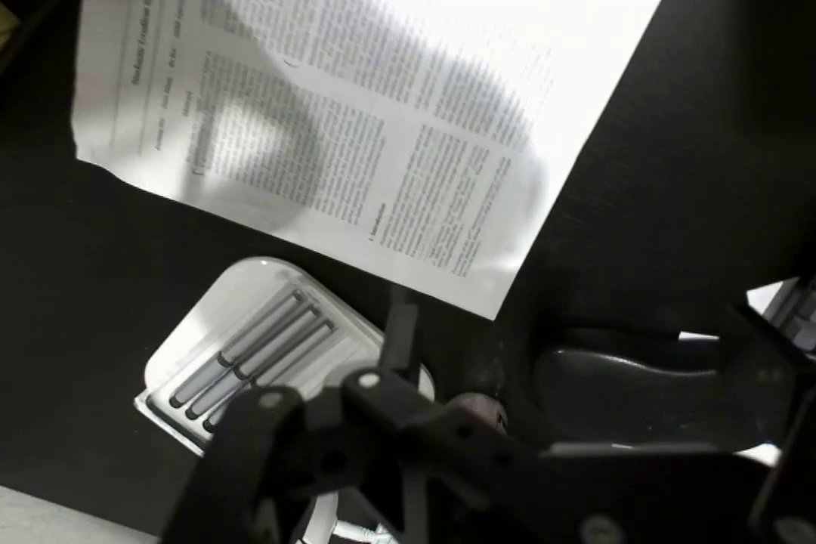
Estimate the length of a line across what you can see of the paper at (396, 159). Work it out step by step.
Actual size: about 30.1 cm
Opposite edges: (81, 159), (575, 159)
Size in the image = 575 - 81 = 494 px
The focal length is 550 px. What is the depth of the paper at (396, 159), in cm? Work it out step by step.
Depth = focal length * actual size / size in the image = 550 * 30.1 / 494 = 33.5 cm
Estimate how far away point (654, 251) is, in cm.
35.0
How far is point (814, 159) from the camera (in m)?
0.317
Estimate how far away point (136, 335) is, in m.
0.405
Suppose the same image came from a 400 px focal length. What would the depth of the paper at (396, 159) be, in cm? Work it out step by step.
Depth = focal length * actual size / size in the image = 400 * 30.1 / 494 = 24.4 cm
